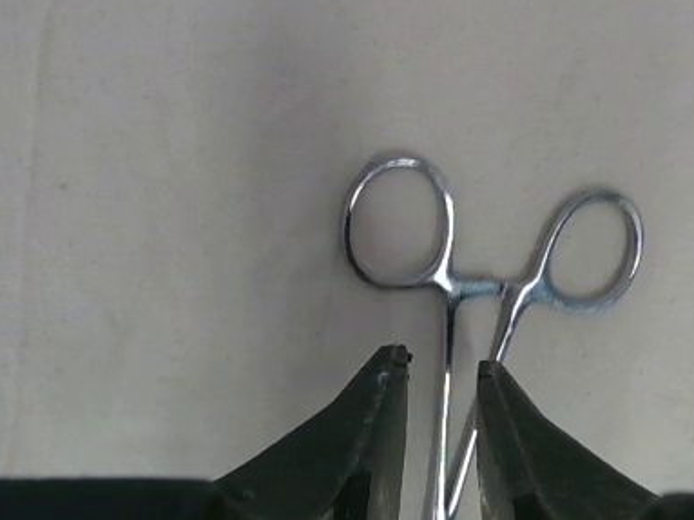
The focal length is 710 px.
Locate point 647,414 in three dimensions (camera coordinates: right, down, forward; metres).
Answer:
(0.073, 0.037, 0.163)

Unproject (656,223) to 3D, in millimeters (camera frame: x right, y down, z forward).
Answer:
(69, -8, 150)

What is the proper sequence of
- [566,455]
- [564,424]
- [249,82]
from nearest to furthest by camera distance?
[566,455] → [249,82] → [564,424]

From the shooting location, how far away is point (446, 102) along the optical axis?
13.9 centimetres

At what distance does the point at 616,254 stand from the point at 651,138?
0.03 meters

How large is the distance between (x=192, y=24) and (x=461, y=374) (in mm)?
89

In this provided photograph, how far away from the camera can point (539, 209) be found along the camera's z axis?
0.482ft

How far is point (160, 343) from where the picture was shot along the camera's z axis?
0.485 feet

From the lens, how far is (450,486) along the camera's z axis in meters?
0.16

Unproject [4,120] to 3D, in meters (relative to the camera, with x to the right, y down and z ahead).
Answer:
(-0.060, -0.025, 0.135)

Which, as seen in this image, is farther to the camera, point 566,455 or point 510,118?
point 510,118

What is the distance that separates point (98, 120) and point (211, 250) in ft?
0.10

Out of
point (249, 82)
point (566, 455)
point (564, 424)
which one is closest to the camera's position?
point (566, 455)

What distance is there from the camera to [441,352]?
154 millimetres

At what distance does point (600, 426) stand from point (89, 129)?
0.418ft

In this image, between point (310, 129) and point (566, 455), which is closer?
point (566, 455)

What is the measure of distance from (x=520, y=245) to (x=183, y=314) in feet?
0.23

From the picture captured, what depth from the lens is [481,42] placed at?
13.7cm

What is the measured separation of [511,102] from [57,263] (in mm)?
94

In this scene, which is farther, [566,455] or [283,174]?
[283,174]

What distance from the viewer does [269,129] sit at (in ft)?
0.45

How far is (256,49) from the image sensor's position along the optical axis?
134 mm

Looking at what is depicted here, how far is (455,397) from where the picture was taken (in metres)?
0.16
